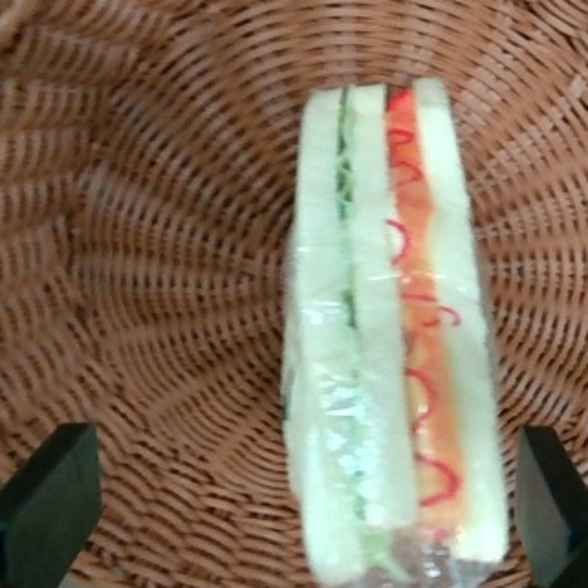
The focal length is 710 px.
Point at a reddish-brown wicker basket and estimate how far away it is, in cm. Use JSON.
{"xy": [105, 127], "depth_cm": 26.0}
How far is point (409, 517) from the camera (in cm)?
16.3
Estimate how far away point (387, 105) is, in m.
0.23
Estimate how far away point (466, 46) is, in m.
0.25
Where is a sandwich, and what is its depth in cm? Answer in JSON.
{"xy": [387, 330], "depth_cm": 18.8}
